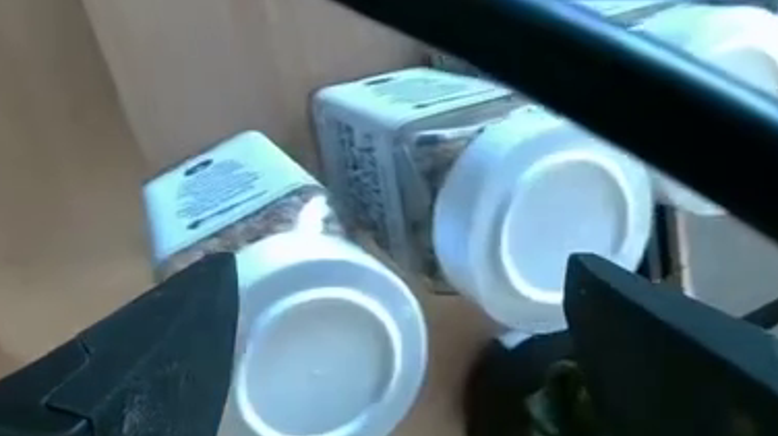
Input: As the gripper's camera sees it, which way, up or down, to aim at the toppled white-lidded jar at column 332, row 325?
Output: Down.
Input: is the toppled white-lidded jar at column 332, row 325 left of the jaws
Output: Yes.
